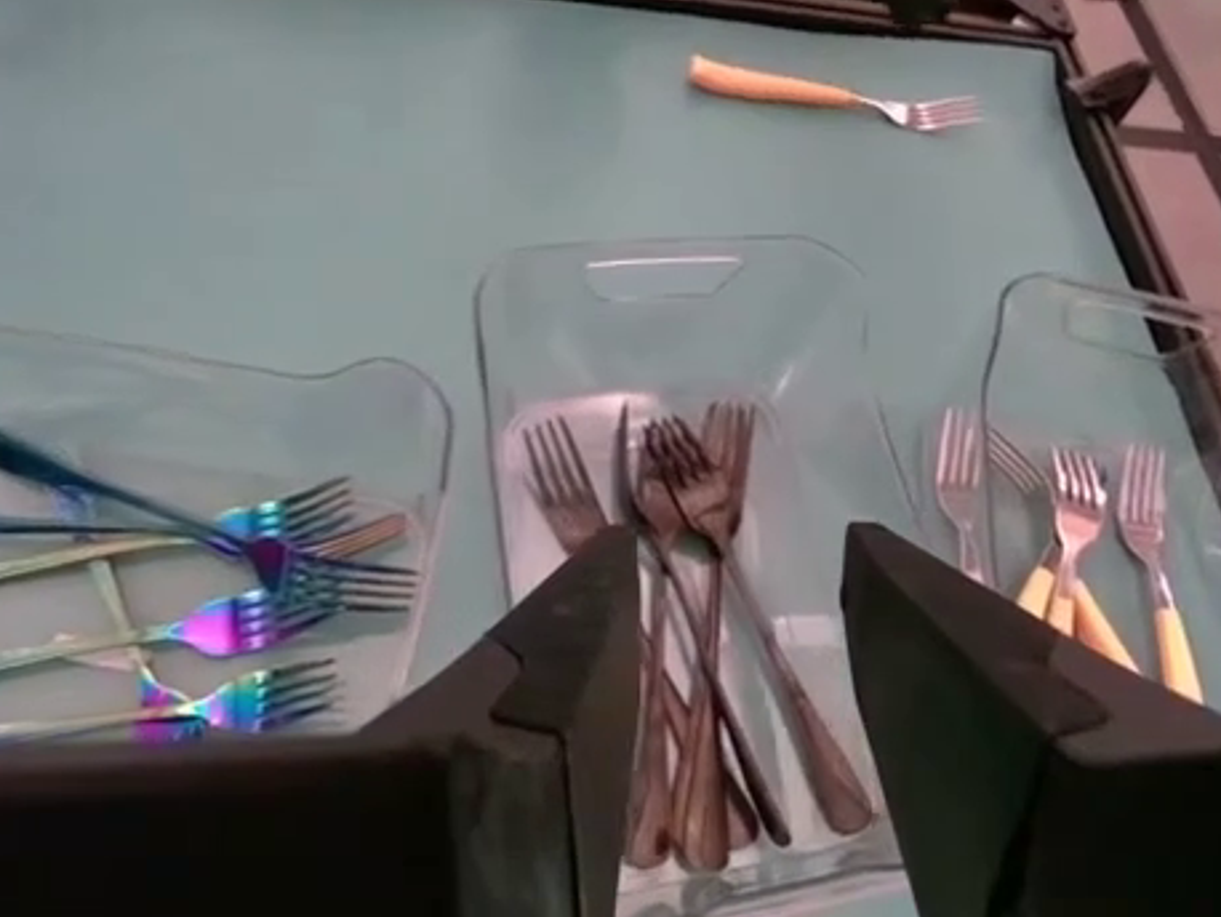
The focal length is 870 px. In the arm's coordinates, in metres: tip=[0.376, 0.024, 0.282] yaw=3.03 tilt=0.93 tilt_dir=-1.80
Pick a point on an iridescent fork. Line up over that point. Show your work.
Iridescent fork: at (259, 705)
Where the gripper would land: (571, 857)
Gap right in the image ≈ -0.131 m
Gap up in the image ≈ 0.053 m
Image right, in the arm's axes = (cos(yaw), sin(yaw)) = (cos(3.03), sin(3.03)) = (-0.994, 0.111)
Image up, in the arm's axes = (-sin(yaw), cos(yaw)) = (-0.111, -0.994)
Move = gap right · image right + gap up · image up = -0.131 · (-0.994, 0.111) + 0.053 · (-0.111, -0.994) = (0.124, -0.067) m
Target = tip + move = (0.376, 0.024) + (0.124, -0.067) = (0.500, -0.043) m
Length of the move = √(0.124² + (-0.067)²) = 0.141 m
Lined up before moving (within 0.02 m)? 0.141 ≥ 0.02, so no
